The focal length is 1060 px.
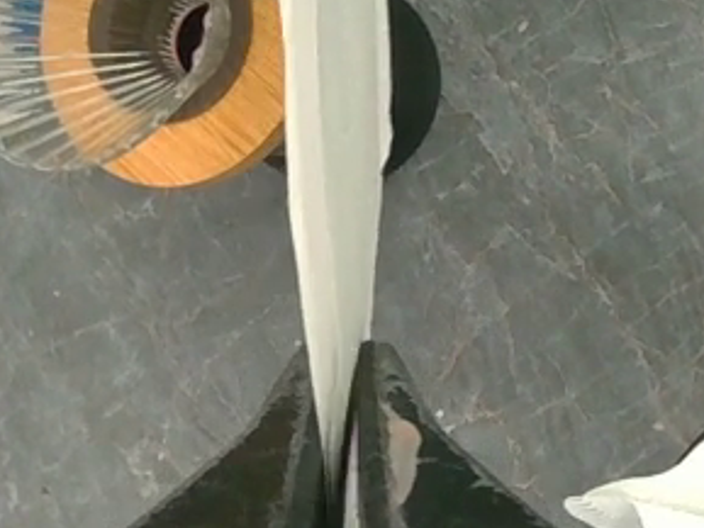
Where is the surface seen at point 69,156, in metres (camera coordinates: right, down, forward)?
(-0.077, -0.029, 0.287)

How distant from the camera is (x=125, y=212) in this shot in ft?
1.670

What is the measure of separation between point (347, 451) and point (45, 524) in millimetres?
462

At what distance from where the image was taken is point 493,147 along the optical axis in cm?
43.6

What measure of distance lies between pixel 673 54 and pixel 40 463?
0.359 meters

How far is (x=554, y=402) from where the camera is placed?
1.410ft

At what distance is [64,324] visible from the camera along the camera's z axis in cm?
52.5

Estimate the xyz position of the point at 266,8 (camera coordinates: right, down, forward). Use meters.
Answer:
(-0.026, -0.077, 0.314)

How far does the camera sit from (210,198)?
1.606 feet

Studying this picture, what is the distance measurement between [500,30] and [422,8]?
0.036m

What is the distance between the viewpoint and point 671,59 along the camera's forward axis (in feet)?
1.335

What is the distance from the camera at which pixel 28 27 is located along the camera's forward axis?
320 mm

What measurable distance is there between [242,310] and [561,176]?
15.8 centimetres

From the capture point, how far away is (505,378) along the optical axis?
1.433 ft

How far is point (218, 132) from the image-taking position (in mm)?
322

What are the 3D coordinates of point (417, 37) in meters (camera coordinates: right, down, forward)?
(0.027, -0.095, 0.439)
